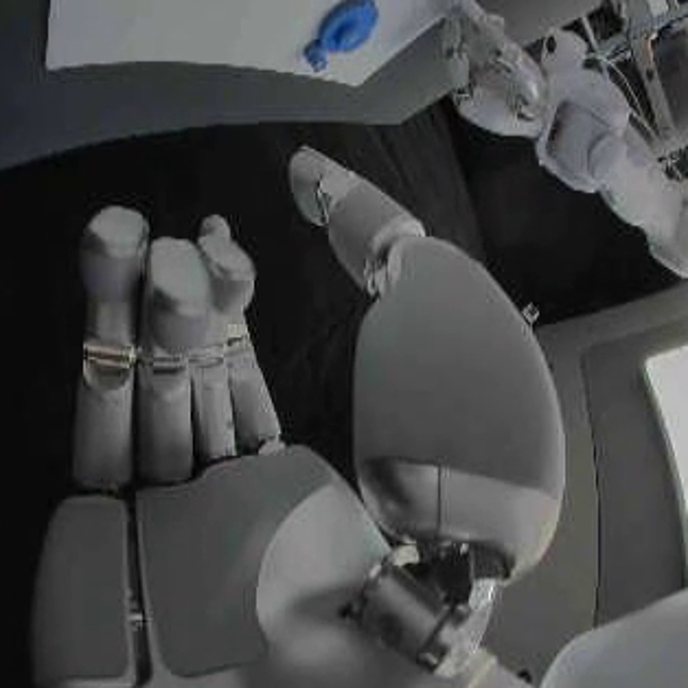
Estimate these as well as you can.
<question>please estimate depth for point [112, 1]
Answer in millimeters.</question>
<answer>77 millimeters</answer>
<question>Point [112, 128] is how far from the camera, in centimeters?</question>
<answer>17.4 centimeters</answer>
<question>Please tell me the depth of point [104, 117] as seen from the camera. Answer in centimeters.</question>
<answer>15.6 centimeters</answer>
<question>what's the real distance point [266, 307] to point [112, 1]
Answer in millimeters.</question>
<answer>613 millimeters</answer>
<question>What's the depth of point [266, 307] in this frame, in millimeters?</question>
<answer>681 millimeters</answer>
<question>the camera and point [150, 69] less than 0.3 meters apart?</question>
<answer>Yes</answer>
